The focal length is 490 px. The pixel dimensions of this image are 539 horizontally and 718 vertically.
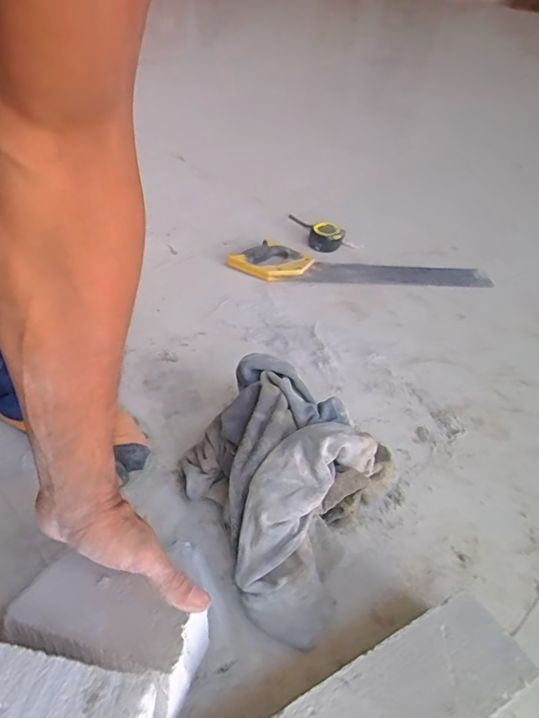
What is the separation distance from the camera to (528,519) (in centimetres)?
58.6

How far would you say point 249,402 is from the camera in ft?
1.880

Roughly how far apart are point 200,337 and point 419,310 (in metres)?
0.406

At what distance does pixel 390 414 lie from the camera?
2.318 ft

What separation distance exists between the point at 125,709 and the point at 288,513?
22.7 centimetres

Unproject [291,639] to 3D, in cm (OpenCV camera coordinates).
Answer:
(2.1, 27.1, 47.0)

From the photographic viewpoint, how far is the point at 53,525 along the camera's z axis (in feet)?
1.217

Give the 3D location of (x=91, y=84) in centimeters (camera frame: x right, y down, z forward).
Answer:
(-8.5, -13.1, 23.2)

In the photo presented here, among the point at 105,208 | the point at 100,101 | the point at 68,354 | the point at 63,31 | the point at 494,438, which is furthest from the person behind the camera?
the point at 494,438

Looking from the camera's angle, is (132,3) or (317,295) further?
(317,295)

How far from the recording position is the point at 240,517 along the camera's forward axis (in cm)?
51.1

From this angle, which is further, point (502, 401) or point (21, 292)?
point (502, 401)

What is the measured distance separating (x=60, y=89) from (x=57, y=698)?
351 millimetres

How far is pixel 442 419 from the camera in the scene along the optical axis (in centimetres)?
69.8

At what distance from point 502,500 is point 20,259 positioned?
0.587 meters

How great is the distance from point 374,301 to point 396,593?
528mm

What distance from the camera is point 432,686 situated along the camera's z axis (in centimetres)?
38.9

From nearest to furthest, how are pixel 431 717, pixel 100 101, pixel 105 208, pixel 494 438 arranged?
pixel 100 101
pixel 105 208
pixel 431 717
pixel 494 438

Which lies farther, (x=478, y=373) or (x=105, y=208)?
(x=478, y=373)

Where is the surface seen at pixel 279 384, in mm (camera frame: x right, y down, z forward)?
(12, 31, 596)

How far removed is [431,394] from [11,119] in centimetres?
63.8

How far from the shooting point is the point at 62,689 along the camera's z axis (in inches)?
12.23

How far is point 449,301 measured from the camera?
3.000 feet
